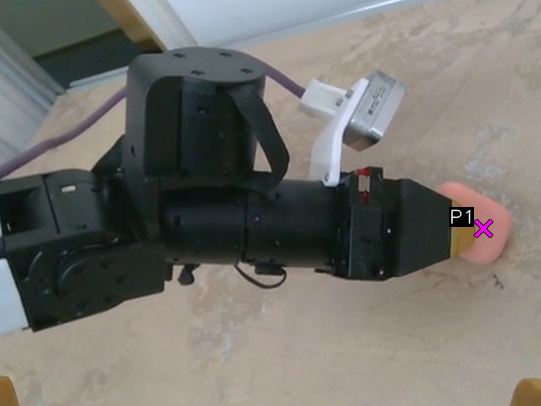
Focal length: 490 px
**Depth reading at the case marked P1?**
about 12.9 inches

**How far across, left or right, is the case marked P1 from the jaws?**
right 5.9 inches

